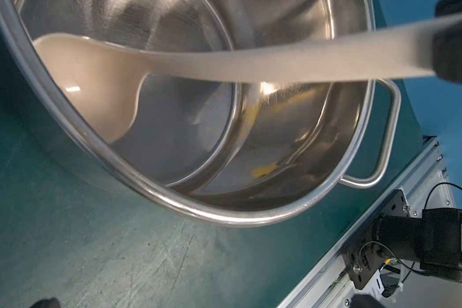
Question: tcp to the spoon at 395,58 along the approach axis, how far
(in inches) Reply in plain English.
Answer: The axial distance from the jaws to the spoon at 395,58 is 1.0 in.

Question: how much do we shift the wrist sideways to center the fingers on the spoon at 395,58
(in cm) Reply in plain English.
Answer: The arm's lateral step to align the jaws with the spoon at 395,58 is 5.6 cm to the right.

